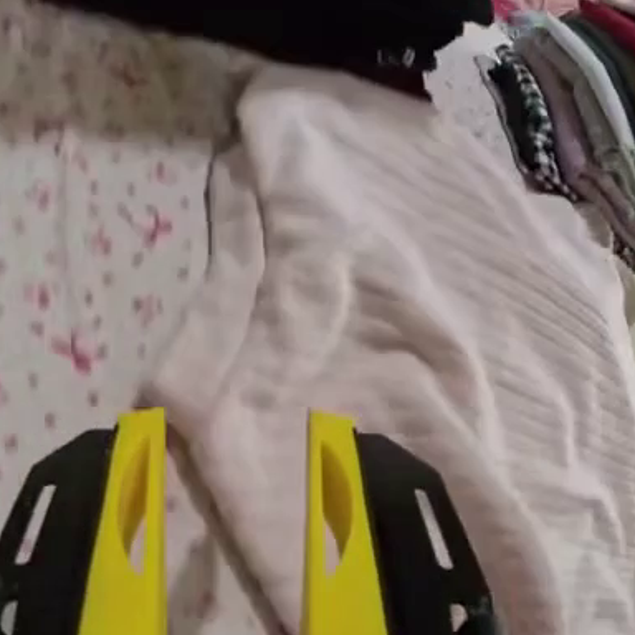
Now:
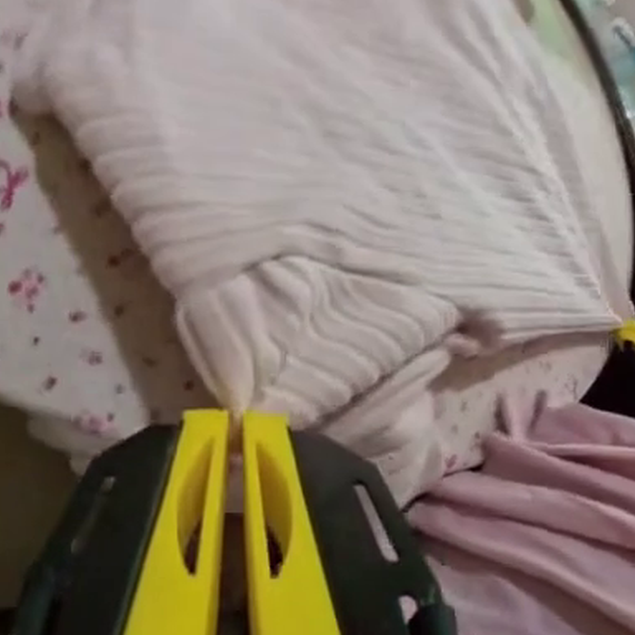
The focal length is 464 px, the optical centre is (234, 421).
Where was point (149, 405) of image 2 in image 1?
out of view
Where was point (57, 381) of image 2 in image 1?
out of view
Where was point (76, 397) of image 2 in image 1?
out of view
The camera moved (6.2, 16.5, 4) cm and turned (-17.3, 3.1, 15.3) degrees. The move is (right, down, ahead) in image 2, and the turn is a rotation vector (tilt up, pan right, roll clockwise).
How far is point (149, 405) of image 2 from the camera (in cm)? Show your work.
Same point in image 1: out of view, so can't triangulate
Depth: about 24.4 cm
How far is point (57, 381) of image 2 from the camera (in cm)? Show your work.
Same point in image 1: out of view, so can't triangulate
Depth: about 22.3 cm
